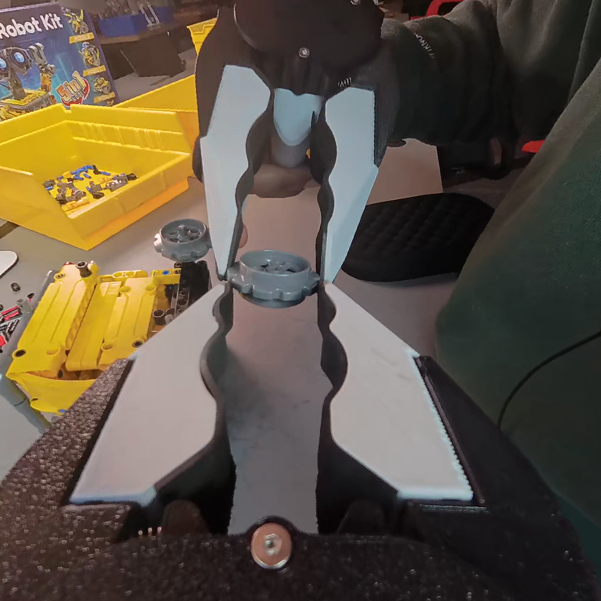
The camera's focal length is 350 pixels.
depth at the grey toothed wheel near (x=273, y=279): 15 cm
depth at the spot at pixel (x=133, y=14): 284 cm
depth at the spot at pixel (x=214, y=419): 7 cm
depth at the yellow block model near (x=80, y=333): 20 cm
depth at the spot at pixel (x=371, y=401): 8 cm
depth at the spot at pixel (x=544, y=53): 31 cm
the spot at pixel (x=597, y=522) range from camera: 14 cm
dist the yellow block model near (x=80, y=333) to the spot at pixel (x=15, y=574): 17 cm
